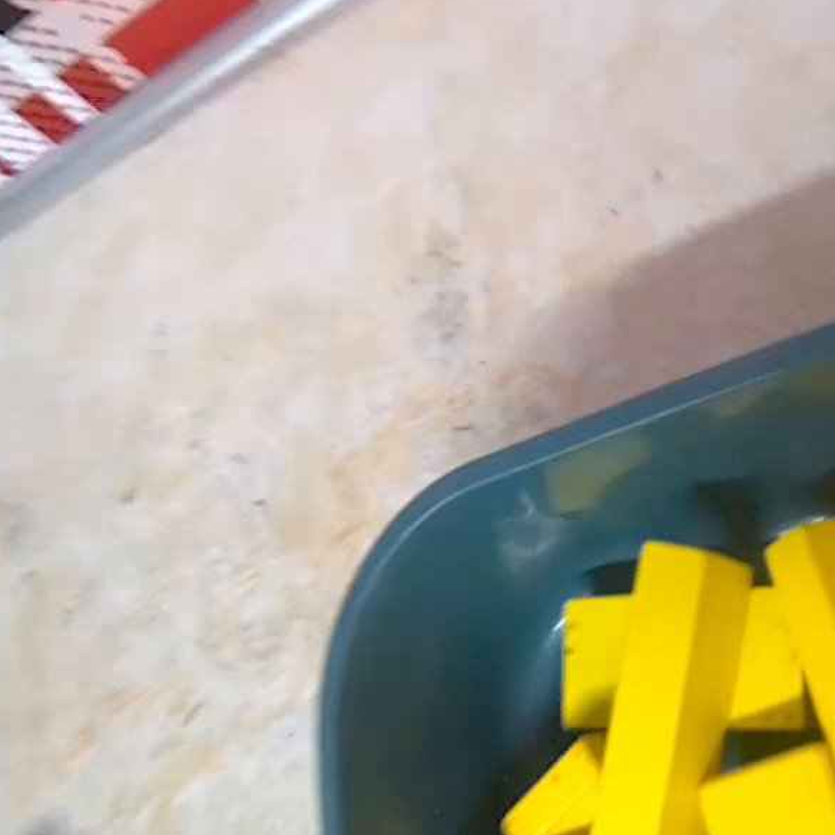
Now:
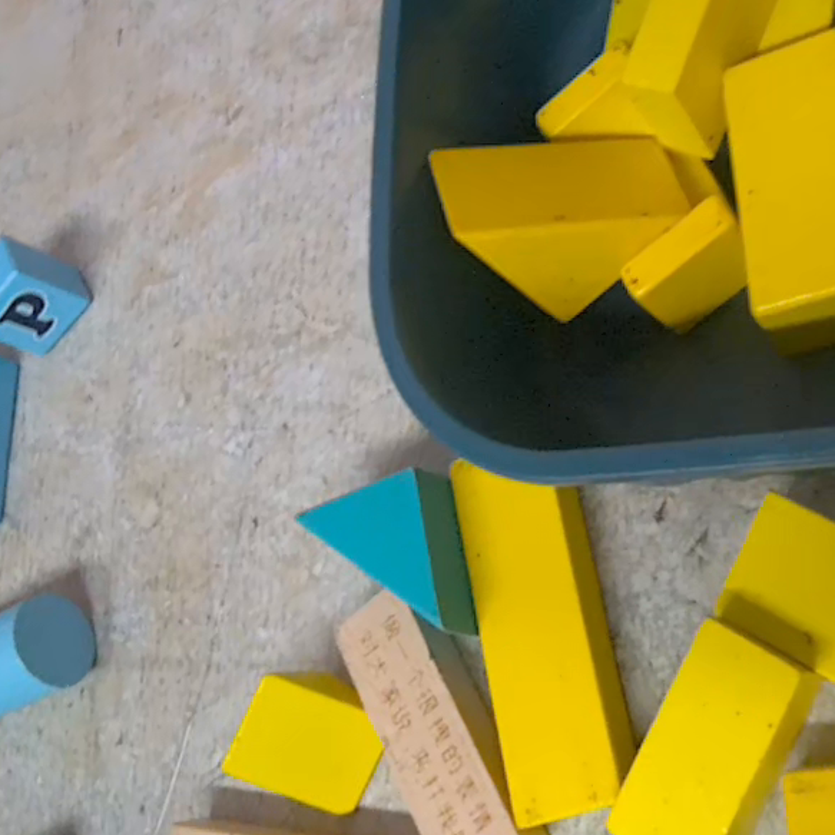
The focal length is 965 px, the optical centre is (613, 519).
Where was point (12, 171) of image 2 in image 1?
out of view
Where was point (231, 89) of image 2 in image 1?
[185, 683]
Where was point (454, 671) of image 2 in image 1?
out of view
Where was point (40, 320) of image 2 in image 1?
out of view
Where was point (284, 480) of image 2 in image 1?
out of view
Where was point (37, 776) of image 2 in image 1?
out of view
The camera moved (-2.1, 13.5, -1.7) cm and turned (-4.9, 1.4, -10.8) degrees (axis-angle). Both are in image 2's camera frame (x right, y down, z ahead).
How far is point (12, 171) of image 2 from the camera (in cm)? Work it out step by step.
Match in image 1: out of view, so can't triangulate
Depth by eye ≈ 37.8 cm
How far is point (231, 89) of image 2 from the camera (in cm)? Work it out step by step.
Match in image 1: (185, 683)
Lens distortion: small, but non-square pixels can throw off triangulation
Depth by eye ≈ 33.6 cm
